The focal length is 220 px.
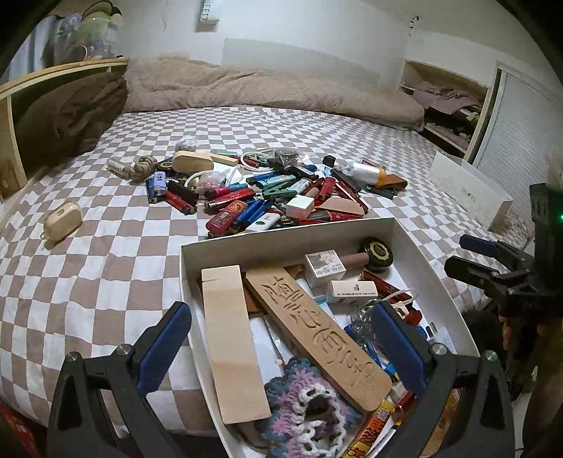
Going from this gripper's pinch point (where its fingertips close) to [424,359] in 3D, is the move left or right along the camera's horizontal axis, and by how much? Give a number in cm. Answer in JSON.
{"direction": "right", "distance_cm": 5.4}

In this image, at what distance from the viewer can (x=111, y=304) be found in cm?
15.6

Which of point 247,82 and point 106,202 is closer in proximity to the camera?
point 106,202

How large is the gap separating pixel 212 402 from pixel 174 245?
188 millimetres

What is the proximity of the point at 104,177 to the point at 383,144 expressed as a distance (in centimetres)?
95.7

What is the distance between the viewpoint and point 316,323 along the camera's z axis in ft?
0.561

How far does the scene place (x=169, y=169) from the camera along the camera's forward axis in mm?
367

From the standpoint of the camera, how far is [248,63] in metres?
0.942

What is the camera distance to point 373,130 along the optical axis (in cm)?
93.3

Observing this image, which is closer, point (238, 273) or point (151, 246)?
point (238, 273)

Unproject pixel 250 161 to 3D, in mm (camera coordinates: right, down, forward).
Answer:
(-62, -171, 443)

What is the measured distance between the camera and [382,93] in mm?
1053

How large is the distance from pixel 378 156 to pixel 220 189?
0.581 meters

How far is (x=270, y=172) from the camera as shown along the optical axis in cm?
41.7

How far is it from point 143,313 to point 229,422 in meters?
0.123

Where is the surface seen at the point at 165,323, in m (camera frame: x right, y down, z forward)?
(-0.053, 0.038, 0.086)

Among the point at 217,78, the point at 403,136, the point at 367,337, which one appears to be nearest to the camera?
the point at 367,337

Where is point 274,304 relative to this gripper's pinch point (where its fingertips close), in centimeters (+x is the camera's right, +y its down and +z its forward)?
(-0.3, 1.8, 4.8)

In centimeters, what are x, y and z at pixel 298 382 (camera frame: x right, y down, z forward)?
(1.4, 9.8, 12.8)

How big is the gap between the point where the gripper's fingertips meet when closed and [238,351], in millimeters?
48

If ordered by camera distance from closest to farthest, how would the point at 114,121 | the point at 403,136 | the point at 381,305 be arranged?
1. the point at 381,305
2. the point at 114,121
3. the point at 403,136

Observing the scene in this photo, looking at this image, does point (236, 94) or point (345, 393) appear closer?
point (345, 393)

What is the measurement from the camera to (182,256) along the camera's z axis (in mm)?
163

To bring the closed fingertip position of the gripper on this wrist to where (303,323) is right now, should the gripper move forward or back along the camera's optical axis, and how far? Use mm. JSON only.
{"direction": "forward", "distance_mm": 37}

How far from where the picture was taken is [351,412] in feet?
0.374

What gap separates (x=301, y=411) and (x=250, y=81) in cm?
119.4

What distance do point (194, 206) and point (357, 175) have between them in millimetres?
319
